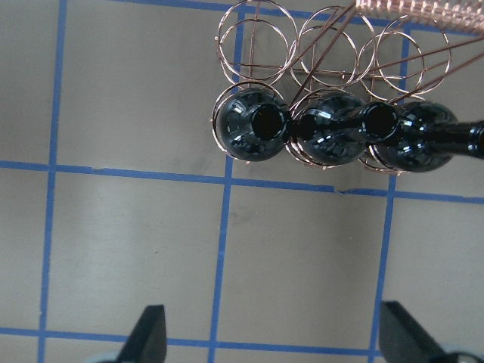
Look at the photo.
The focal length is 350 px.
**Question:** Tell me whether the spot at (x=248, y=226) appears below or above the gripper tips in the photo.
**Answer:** Above

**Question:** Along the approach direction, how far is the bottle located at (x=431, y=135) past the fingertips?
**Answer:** 170 mm

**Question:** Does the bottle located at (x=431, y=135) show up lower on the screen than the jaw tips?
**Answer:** No

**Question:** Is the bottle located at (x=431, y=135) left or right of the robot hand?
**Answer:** Right

